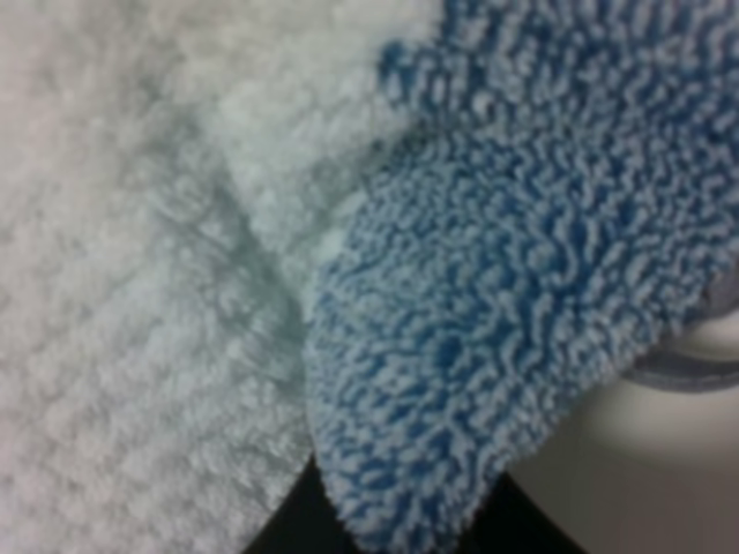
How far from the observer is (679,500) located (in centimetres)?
11.6

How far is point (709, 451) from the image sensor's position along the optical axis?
11.3 centimetres

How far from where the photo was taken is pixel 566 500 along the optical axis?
0.118 metres
